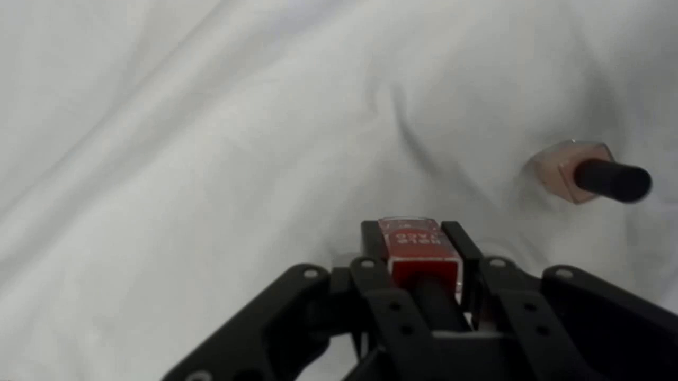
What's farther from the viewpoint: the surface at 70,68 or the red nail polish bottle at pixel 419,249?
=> The surface at 70,68.
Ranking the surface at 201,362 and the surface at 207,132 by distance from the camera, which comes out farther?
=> The surface at 207,132.
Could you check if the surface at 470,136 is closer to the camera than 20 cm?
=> No.
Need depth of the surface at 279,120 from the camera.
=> 26.7 cm.
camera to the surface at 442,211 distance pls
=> 26.2 cm.
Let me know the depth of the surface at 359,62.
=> 25.3 cm.
